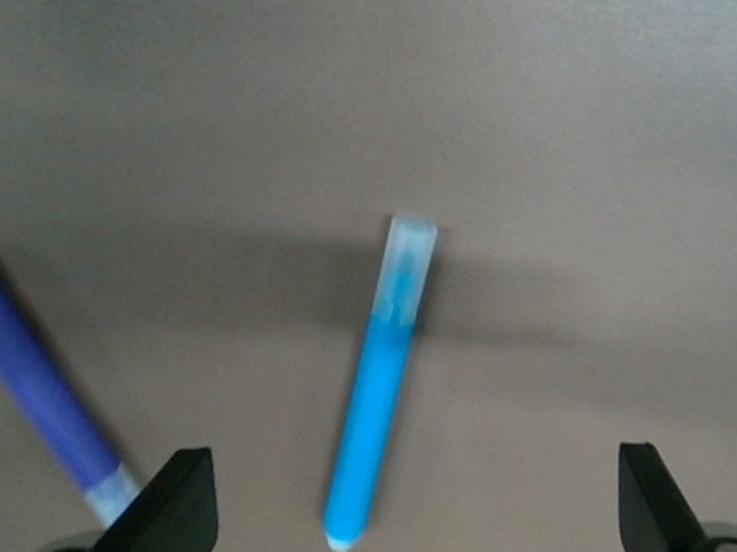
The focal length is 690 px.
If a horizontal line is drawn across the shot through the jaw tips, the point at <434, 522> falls below it.
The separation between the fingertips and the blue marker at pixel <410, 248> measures 8 cm.
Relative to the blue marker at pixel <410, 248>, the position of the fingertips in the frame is lower.
